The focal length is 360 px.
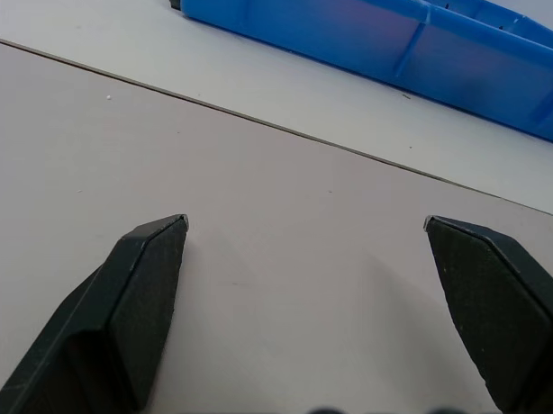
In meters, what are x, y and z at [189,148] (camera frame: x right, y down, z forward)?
(-0.033, -0.023, 0.136)

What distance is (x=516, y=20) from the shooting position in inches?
16.26

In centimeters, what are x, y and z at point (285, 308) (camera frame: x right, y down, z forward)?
(0.3, 2.8, 9.9)

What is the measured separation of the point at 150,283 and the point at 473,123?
10.30 inches

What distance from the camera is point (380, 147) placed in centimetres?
17.9

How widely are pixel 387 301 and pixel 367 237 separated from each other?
26 millimetres

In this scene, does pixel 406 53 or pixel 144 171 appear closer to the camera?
pixel 144 171

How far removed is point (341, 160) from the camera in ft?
0.525

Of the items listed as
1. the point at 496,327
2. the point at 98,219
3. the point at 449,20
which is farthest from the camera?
the point at 449,20

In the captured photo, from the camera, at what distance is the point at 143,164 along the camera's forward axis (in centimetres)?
12.4

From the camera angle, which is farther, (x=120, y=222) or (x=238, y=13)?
(x=238, y=13)

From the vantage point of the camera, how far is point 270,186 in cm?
13.3

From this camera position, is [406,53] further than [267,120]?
Yes

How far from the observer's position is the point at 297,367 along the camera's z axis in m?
0.087

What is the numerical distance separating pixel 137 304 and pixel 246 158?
86mm

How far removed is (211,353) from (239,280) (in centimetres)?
2.2

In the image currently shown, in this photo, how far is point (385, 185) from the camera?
0.155m

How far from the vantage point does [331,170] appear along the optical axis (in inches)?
6.00

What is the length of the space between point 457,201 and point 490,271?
0.102 m

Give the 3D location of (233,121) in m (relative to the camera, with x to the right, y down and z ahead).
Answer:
(-0.019, -0.038, 0.159)

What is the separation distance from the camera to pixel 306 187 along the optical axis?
5.46 inches

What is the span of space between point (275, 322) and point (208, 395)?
25 millimetres

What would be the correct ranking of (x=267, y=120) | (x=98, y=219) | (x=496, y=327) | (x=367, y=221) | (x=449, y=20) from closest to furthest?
1. (x=496, y=327)
2. (x=98, y=219)
3. (x=367, y=221)
4. (x=267, y=120)
5. (x=449, y=20)
